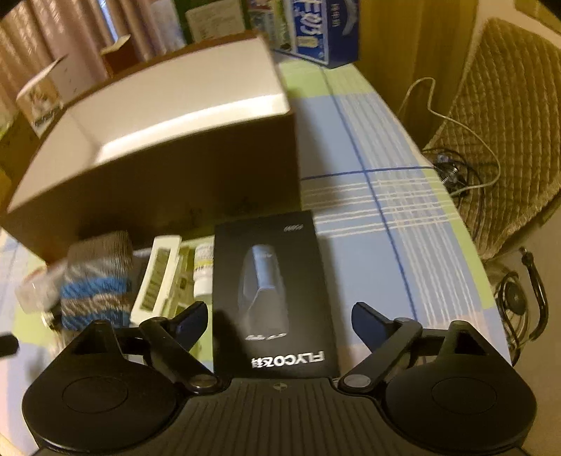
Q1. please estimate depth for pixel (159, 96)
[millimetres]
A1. 324 millimetres.

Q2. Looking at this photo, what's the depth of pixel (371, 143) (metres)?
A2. 0.29 metres.

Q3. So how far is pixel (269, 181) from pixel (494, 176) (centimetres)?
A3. 65 centimetres.

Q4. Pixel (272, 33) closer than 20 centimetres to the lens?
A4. No.

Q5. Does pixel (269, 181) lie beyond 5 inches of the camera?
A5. Yes.

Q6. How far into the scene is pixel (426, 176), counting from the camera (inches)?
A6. 10 inches.

